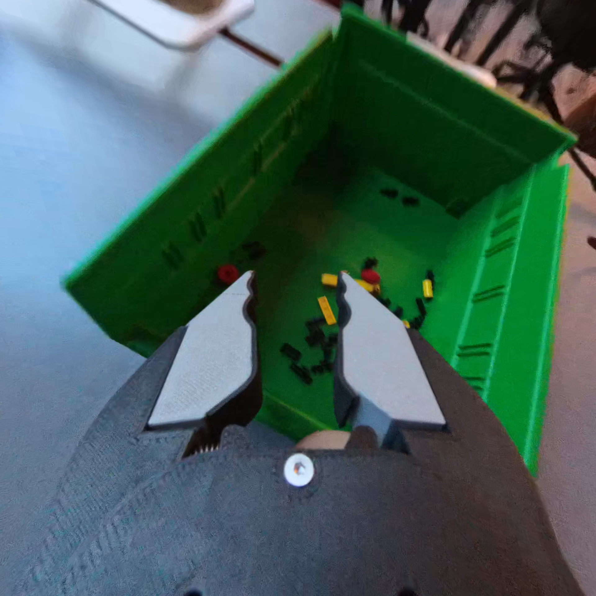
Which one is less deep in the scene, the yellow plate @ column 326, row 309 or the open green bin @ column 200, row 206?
The open green bin, it seems.
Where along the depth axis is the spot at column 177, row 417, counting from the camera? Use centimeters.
I'd estimate 6.3 centimetres.
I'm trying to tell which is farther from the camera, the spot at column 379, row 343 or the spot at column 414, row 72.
Probably the spot at column 414, row 72.
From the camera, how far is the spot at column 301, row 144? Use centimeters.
Close to 23.9 centimetres.
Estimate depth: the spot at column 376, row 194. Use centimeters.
Its depth is about 27.4 centimetres.
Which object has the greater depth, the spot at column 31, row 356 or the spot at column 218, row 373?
The spot at column 31, row 356.
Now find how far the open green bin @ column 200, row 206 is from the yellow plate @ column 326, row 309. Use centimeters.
About 12.6 centimetres apart.
